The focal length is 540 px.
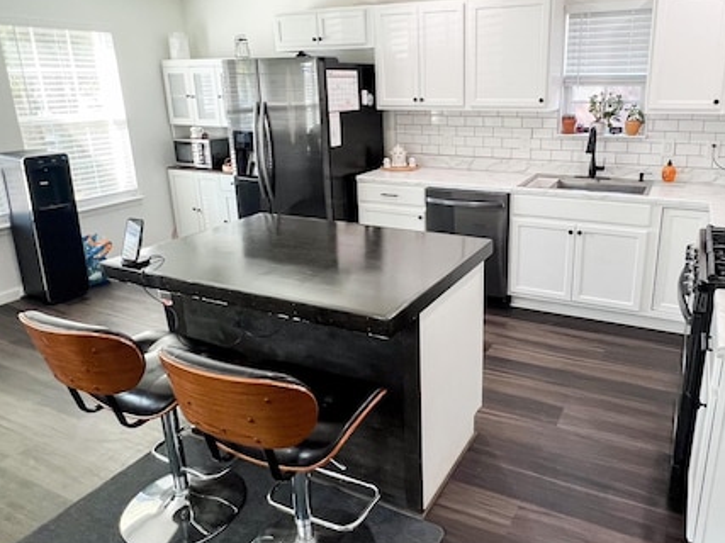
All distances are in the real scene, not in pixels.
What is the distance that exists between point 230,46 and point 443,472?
15.3ft

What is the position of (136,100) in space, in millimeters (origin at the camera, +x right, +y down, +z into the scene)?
(-2091, -1626, 5297)

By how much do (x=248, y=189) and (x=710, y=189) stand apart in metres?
3.67

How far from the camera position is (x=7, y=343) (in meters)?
3.96

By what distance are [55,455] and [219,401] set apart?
1708 mm

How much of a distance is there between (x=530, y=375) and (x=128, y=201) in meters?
4.10

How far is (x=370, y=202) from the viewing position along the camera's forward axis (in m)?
4.25

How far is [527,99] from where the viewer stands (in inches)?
142

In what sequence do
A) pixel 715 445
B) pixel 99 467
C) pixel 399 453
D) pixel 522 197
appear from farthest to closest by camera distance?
pixel 522 197, pixel 99 467, pixel 399 453, pixel 715 445

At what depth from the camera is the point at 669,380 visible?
9.34 ft

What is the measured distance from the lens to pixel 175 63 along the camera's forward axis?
17.6 ft

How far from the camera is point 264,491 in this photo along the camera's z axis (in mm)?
2372

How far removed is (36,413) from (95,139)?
2.85 meters

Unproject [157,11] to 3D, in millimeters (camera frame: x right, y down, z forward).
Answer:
(-1946, -2526, 5326)

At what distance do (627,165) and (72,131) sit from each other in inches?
181

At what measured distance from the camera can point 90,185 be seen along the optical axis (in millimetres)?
5131

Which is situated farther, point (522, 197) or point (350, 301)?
point (522, 197)

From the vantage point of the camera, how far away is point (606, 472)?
89.1 inches

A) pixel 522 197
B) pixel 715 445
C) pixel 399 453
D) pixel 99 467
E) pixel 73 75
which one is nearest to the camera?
pixel 715 445

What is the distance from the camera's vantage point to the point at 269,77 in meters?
4.24

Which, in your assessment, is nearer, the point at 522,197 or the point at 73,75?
the point at 522,197

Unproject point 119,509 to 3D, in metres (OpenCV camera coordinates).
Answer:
(-0.95, 0.94, 2.37)
